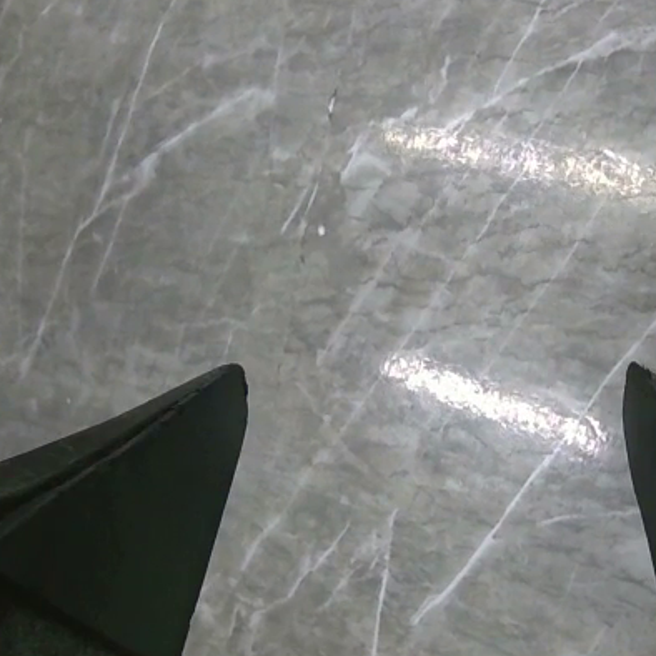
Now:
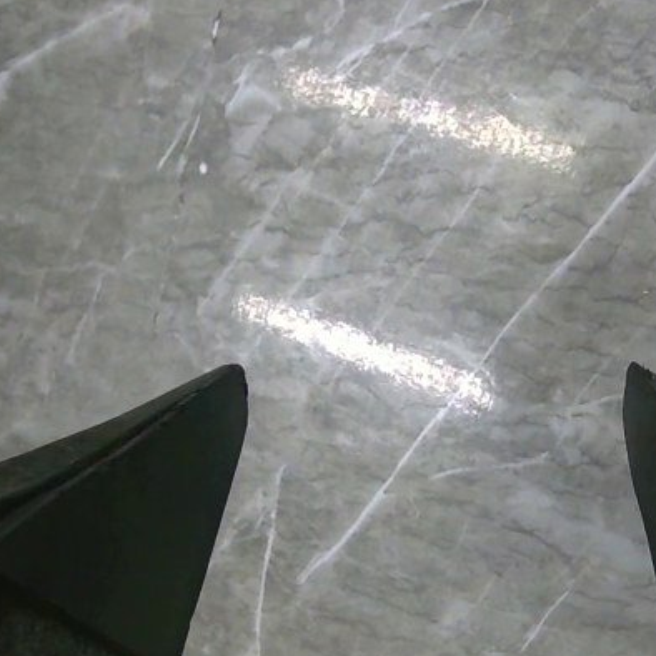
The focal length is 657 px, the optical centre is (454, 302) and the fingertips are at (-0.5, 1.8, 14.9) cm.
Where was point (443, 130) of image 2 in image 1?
[542, 187]
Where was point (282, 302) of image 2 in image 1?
[393, 353]
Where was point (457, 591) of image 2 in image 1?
[566, 640]
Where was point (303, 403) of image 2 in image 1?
[414, 449]
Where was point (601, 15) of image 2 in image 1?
out of view
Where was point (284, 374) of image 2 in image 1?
[396, 421]
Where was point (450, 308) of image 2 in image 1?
[553, 357]
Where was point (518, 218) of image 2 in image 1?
[618, 269]
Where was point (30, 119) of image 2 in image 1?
[174, 192]
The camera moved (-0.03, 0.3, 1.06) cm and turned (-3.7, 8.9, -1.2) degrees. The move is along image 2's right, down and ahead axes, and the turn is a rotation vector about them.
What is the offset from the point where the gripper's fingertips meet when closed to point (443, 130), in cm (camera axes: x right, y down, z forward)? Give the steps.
Same point in image 1: (542, 187)
Lens distortion: small
With the camera's turn undone = (542, 187) rotated by (3.7, -8.9, 1.2) degrees = (443, 145)
Disparity in y = 145 - 130 = 15 px
Pixels from centre = 145 - 302 = -157 px
Depth = (focal length * move down - pixels from centre * move ahead) / disparity = (657 * 0.3 - (-157) * 1.06) / 15 = (197.1 - (-166.42)) / 15 = 363.52 / 15 = 24.2 cm
Right of the camera = (x - centre x) * depth / focal length = (443 - 454) * 24.2 / 657 = -0.4 cm
Down from the camera = (y - centre y) * depth / focal length = (130 - 302) * 24.2 / 657 = -6.3 cm
From the fingertips = (right, down, depth) - fingertips = (-0.4, -6.3, 24.2) - (-0.5, 1.8, 14.9) = (0.1, -8.1, 9.3) cm
Between the fingers? no
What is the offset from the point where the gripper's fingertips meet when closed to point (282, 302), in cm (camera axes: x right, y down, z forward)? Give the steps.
Same point in image 1: (393, 353)
Lens distortion: small
With the camera's turn undone = (393, 353) rotated by (3.7, -8.9, 1.2) degrees = (287, 309)
Disparity in y = 309 - 302 = 7 px, too small to triangulate
Depth ~ 26.1 cm
Right of the camera = (x - centre x) * depth / focal length = (282 - 454) * 26.1 / 657 = -6.8 cm
Down from the camera = (y - centre y) * depth / focal length = (302 - 302) * 26.1 / 657 = 0.0 cm
From the fingertips = (right, down, depth) - fingertips = (-6.8, 0.0, 26.1) - (-0.5, 1.8, 14.9) = (-6.3, -1.8, 11.2) cm
Between the fingers? no
